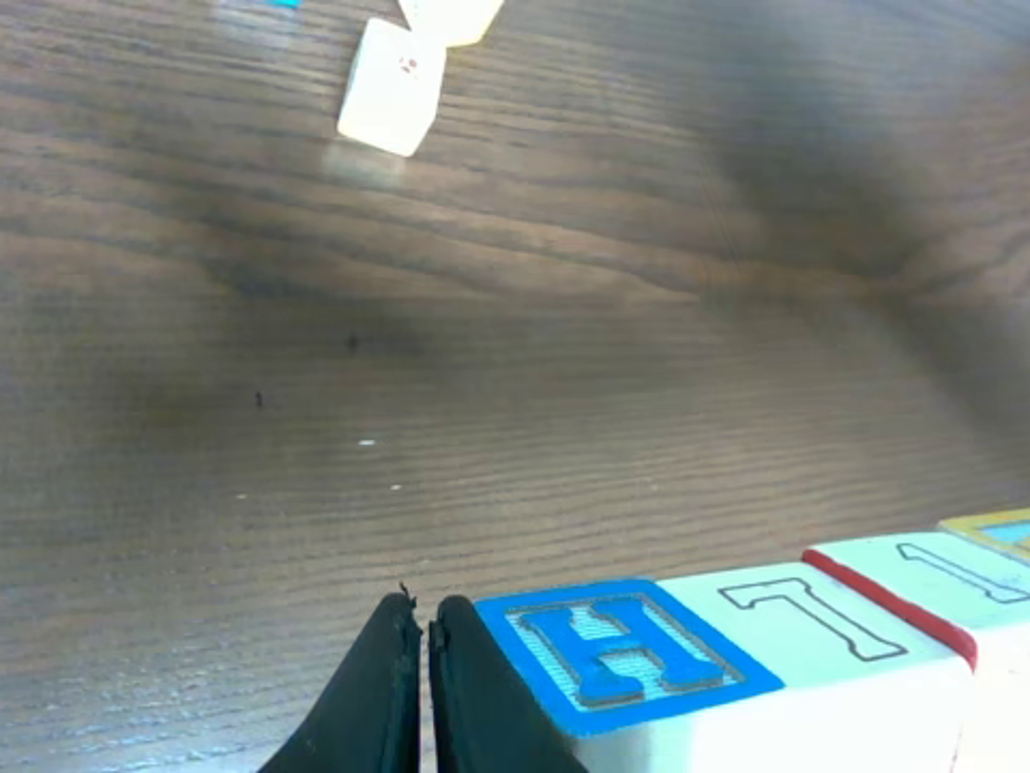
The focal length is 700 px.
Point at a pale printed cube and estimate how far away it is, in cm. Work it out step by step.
Pixel: (389, 110)
Endpoints: (351, 74), (436, 103)
Size in the image = √((436 − 351)² + (103 − 74)²) = 90 px
True size ≈ 3.1 cm
Depth = focal length × true size ÷ size in the image = 700 × 3.1 ÷ 90 = 24.1 cm
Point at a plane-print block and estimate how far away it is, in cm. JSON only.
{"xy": [1013, 640], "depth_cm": 9.8}
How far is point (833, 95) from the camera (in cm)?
37.7
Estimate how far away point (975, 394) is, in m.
0.36
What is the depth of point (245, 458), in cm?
21.8
